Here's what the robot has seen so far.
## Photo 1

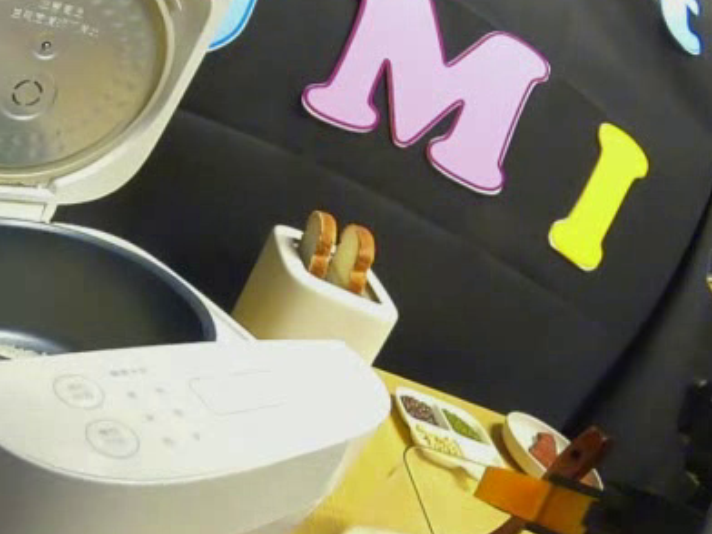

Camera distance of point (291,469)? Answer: 204 mm
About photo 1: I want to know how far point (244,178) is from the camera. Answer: 778 mm
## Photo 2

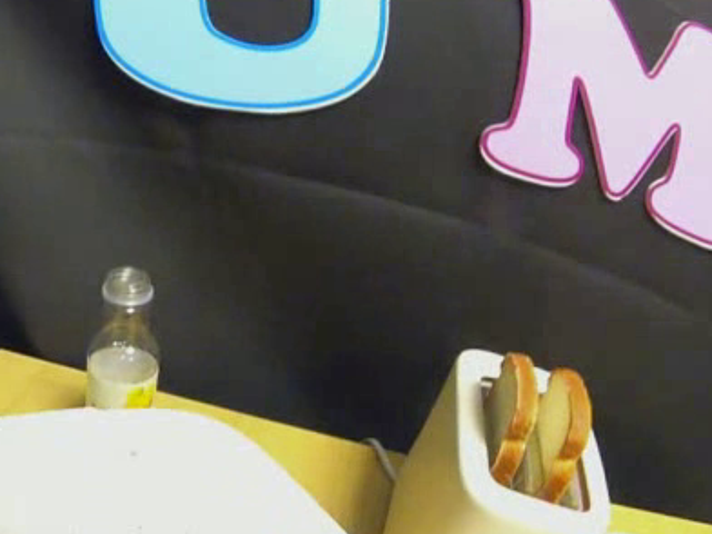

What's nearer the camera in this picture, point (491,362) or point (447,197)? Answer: Point (491,362)
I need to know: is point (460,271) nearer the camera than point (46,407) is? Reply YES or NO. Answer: NO
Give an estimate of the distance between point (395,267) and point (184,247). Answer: 215 mm
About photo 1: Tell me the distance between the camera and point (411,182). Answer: 872 mm
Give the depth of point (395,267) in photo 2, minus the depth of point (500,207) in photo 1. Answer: -336 mm
